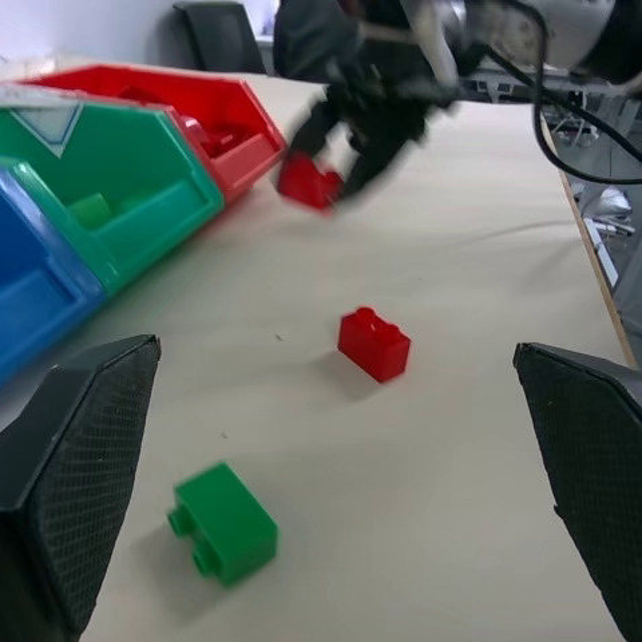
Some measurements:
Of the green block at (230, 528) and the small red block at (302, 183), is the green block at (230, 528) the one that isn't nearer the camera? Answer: No
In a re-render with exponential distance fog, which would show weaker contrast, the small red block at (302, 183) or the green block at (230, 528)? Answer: The small red block
